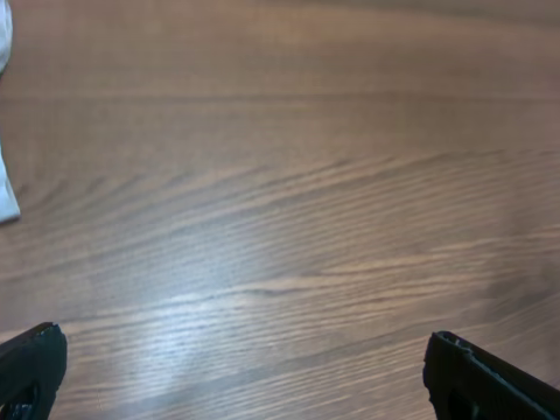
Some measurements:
Q: Depth reading at the point at (366, 230)? Answer in cm.
A: Roughly 42.1 cm.
Q: For this image, determine the depth of the point at (459, 104). Answer in cm.
A: Depth: 56.8 cm.
Q: Next: the point at (543, 235) or the point at (96, 64), which is closer to the camera?
A: The point at (96, 64) is closer to the camera.
Q: Please tell me the depth of the point at (286, 396) as seen from the camera. Answer in cm.
A: The depth is 32.4 cm.
Q: What's the range from the camera to the point at (179, 216)? Answer in cm.
A: Its depth is about 34.8 cm.
Q: Report the depth value at the point at (182, 268). Answer in cm.
A: Roughly 33.1 cm from the viewpoint.
